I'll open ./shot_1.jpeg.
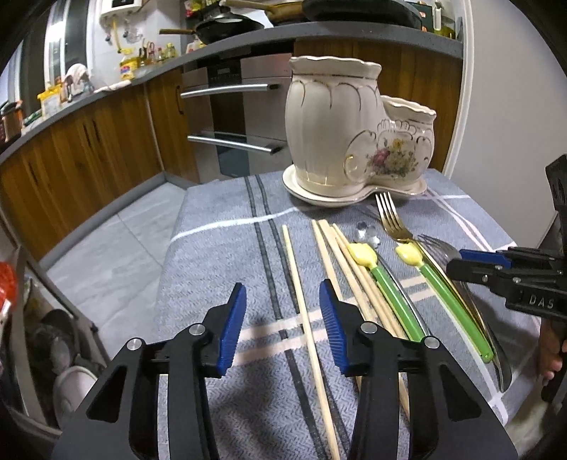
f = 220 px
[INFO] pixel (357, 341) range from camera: 0.073 m
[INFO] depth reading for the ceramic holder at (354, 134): 0.158 m
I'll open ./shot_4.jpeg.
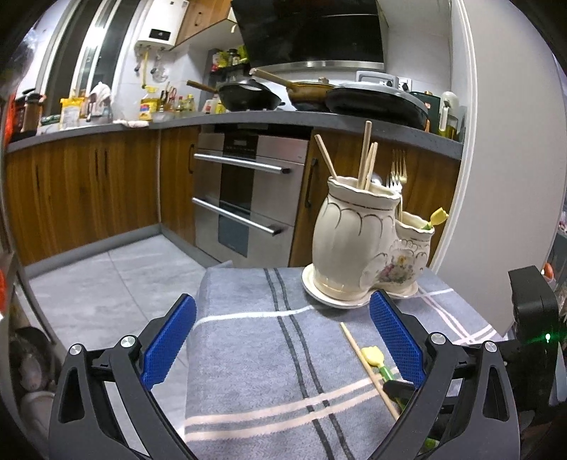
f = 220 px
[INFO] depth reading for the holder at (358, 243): 0.209 m
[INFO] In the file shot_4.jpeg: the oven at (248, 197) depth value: 0.809 m
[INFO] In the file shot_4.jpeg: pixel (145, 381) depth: 0.048 m
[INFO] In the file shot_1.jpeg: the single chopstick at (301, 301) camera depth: 0.144 m
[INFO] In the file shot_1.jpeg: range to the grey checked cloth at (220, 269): 0.170 m
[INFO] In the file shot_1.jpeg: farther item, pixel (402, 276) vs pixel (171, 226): pixel (171, 226)
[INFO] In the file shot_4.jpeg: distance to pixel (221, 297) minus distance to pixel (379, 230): 0.046 m
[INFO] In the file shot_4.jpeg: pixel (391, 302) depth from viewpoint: 0.092 m
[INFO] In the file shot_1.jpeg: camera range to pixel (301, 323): 0.134 m
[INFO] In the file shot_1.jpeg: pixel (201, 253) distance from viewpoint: 0.181 m
